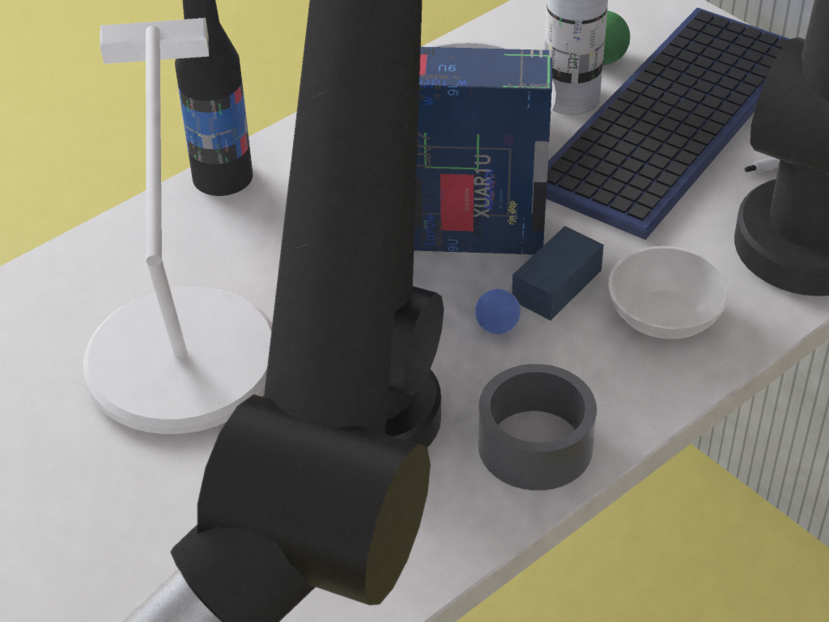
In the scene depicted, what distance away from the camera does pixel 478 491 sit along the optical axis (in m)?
1.244

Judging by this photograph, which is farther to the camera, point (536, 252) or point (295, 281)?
point (536, 252)

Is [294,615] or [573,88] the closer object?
[294,615]

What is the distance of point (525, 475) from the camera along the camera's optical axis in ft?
4.042

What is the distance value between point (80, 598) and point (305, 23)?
2004 millimetres

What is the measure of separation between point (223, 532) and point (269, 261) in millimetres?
704

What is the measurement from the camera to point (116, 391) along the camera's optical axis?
130.4cm

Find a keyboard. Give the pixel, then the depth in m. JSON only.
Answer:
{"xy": [665, 123], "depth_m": 1.552}

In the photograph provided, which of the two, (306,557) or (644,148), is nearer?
(306,557)

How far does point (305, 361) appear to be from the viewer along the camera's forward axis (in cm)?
78.4

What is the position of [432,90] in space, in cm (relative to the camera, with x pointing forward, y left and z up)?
(131.7, -1.5, 18.7)

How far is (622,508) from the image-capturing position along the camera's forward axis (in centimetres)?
216.4

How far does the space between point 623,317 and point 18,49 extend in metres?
1.953

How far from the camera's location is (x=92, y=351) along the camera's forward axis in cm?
133.8

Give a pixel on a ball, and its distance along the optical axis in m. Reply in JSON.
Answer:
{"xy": [497, 311], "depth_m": 1.342}

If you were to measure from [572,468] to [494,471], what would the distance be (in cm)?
6.4

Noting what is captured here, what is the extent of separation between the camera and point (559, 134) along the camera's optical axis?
61.83 inches

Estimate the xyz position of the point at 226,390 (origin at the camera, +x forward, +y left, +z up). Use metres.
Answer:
(1.303, 0.158, -0.067)

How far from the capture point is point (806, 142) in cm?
130.4
